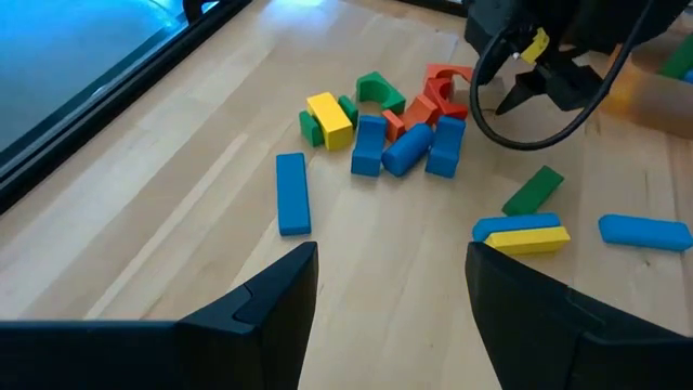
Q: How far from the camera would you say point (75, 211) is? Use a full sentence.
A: From the lens, point (75, 211) is about 0.341 m away.
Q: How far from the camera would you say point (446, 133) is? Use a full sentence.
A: From the lens, point (446, 133) is about 0.388 m away.
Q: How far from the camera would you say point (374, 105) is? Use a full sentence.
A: From the lens, point (374, 105) is about 0.437 m away.
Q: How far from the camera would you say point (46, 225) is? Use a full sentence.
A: From the lens, point (46, 225) is about 0.331 m away.
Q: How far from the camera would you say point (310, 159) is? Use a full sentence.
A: From the lens, point (310, 159) is about 0.386 m away.
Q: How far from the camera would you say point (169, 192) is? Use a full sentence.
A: From the lens, point (169, 192) is about 0.357 m away.
